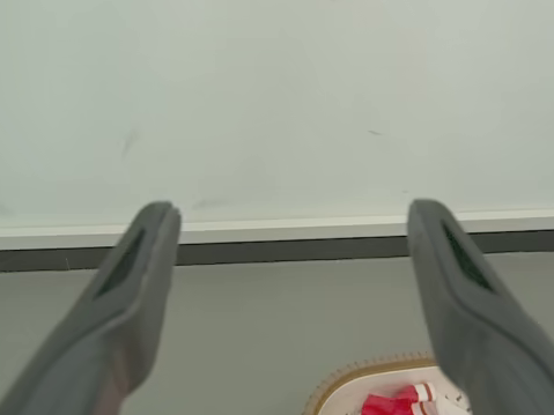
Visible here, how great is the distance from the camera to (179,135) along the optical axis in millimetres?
645

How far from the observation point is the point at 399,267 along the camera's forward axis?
769 mm

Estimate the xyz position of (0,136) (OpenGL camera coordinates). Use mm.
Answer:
(-312, 80, -633)

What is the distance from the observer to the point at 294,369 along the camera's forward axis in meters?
0.649

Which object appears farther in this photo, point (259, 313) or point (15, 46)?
point (259, 313)

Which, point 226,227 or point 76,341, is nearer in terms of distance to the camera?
point 76,341

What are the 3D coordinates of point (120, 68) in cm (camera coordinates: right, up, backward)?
(-16.4, 14.7, -58.8)

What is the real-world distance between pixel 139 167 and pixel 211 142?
92mm

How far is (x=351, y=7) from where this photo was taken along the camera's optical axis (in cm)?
56.1

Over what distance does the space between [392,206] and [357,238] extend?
0.066 m

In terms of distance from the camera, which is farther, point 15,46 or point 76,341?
point 15,46

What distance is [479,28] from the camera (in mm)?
582

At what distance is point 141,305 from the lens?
0.281ft

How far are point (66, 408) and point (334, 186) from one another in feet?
2.125

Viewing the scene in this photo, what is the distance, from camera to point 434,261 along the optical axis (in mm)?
92

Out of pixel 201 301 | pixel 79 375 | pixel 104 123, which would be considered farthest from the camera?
pixel 201 301

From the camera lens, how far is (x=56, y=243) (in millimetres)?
720

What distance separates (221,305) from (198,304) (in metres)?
0.029

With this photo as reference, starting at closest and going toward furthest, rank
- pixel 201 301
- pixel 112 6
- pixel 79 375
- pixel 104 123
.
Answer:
1. pixel 79 375
2. pixel 112 6
3. pixel 104 123
4. pixel 201 301

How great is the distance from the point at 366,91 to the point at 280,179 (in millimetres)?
152

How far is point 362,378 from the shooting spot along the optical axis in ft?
1.548

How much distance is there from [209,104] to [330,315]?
0.974ft

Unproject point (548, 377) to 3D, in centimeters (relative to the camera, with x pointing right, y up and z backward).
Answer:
(3.4, -2.1, -7.0)
